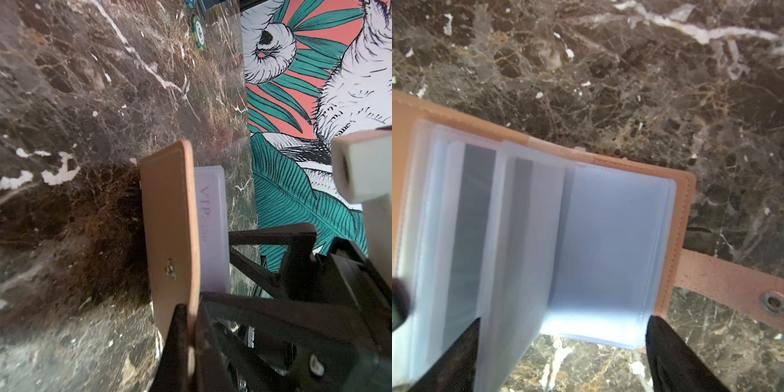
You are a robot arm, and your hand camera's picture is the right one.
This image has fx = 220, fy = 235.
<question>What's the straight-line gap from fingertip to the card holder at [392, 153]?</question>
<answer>0.098m</answer>
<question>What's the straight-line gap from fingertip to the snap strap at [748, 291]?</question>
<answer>0.110m</answer>
